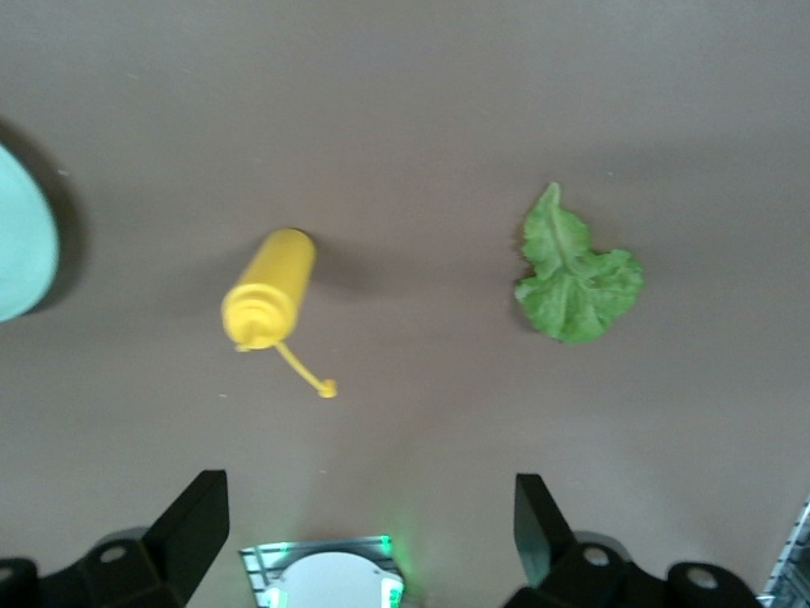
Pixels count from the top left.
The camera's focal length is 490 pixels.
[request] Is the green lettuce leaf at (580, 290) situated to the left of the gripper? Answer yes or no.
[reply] No.
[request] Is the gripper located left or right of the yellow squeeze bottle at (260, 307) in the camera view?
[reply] Right.
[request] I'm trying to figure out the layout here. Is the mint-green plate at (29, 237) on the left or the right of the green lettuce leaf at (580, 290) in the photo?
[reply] Left.
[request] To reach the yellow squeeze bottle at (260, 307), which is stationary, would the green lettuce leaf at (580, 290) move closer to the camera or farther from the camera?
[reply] Closer.
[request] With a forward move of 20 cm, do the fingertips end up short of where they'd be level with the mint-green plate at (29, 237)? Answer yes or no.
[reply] Yes.
